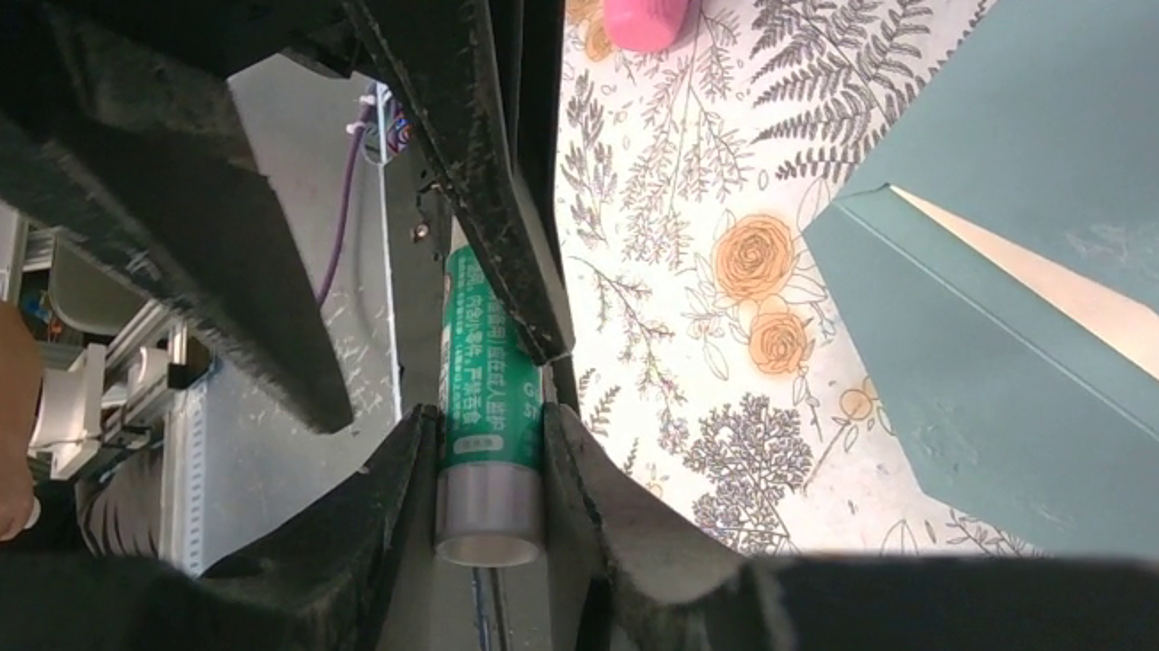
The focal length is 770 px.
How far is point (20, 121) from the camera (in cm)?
10.1
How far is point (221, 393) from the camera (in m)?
0.77
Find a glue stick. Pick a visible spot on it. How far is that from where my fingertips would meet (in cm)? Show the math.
Where the fingertips would meet: pixel (492, 422), depth ≈ 14.9 cm
Glue stick: pixel (491, 532), depth ≈ 12.3 cm
Ahead = object depth − fingertip depth = 12.3 − 14.9 = -2.6 cm
Right of the fingertips ≈ 0.0 cm
Down from the fingertips ≈ 1.5 cm
Distance = √(ahead² + right² + down²) = √((-2.6)² + 0.0² + 1.5²) = 3.0 cm
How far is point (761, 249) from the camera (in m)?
0.34
